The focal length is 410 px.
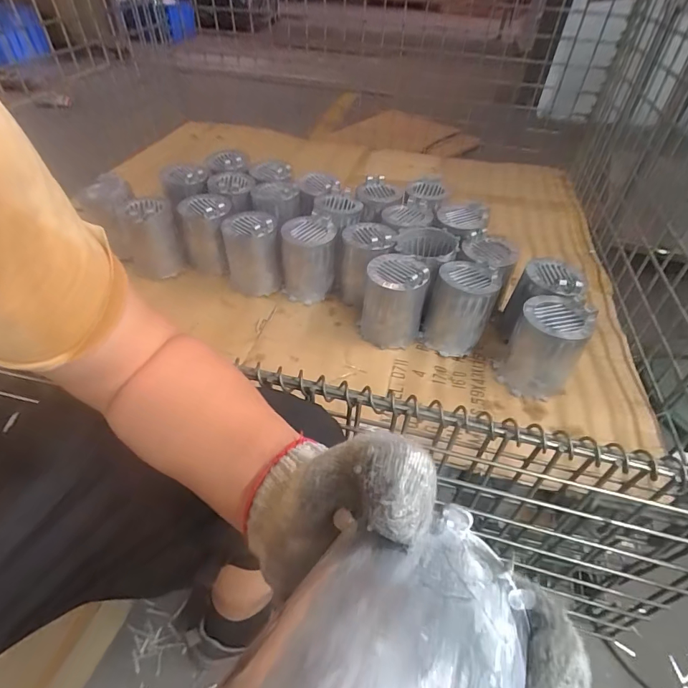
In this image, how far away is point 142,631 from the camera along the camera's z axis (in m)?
0.69

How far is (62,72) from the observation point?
31.42 inches

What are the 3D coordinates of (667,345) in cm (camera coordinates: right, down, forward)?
(44.7, 0.2, 56.8)

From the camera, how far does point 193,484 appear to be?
0.30 meters

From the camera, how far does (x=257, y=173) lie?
780 mm

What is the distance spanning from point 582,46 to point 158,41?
977 millimetres

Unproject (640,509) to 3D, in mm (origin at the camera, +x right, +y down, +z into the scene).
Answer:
(306, 171, 425)

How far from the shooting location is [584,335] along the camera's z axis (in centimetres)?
48.3

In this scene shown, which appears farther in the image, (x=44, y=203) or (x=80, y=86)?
(x=80, y=86)

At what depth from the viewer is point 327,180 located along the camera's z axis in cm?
78.1

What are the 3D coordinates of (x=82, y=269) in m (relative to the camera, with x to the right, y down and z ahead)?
(-0.163, -0.046, 0.256)

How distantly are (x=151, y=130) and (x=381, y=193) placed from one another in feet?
2.14

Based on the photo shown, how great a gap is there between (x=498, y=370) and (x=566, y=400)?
0.10 meters

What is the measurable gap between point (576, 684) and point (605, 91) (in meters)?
1.08

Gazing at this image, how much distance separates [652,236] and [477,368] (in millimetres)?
381

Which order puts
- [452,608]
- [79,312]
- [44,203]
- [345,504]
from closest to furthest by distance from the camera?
[452,608] < [345,504] < [44,203] < [79,312]

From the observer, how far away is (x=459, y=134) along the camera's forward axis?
203.8cm

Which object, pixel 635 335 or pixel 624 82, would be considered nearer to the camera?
pixel 635 335

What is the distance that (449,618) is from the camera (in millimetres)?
129

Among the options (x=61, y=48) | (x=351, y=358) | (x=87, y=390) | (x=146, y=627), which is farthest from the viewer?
(x=61, y=48)

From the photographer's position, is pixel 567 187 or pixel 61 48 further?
pixel 567 187

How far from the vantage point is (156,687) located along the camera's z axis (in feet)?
2.10

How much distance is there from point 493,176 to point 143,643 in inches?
52.87
